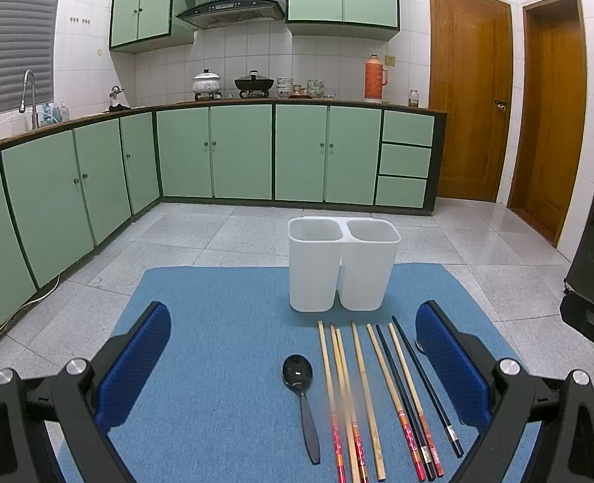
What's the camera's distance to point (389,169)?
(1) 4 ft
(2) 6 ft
2
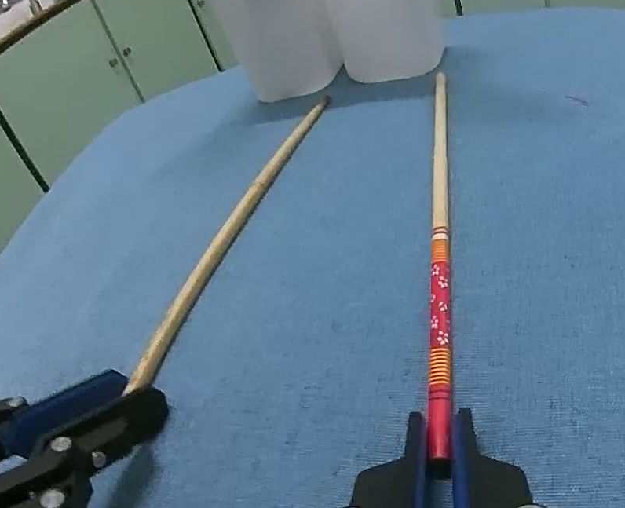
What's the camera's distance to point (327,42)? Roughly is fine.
1 ft
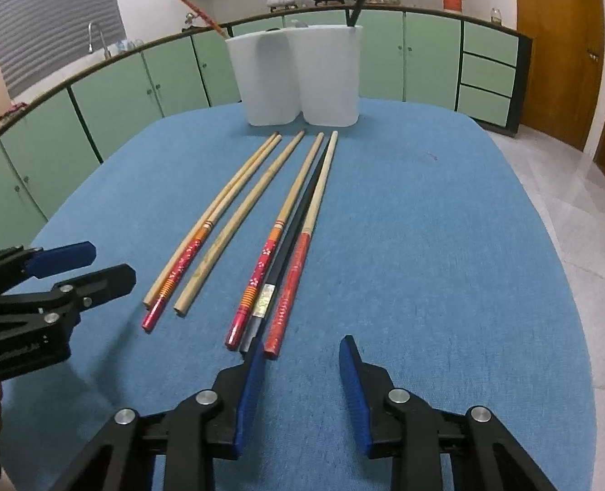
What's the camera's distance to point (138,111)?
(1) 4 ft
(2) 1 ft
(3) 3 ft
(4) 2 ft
1
